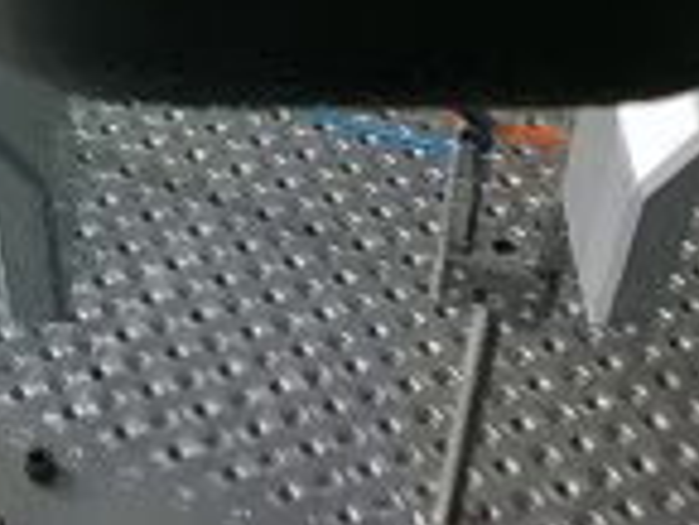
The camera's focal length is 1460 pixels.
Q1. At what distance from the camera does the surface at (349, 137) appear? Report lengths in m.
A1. 0.609 m

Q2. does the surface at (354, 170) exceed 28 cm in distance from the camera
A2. yep

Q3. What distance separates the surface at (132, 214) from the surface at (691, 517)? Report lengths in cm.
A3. 23.1 cm

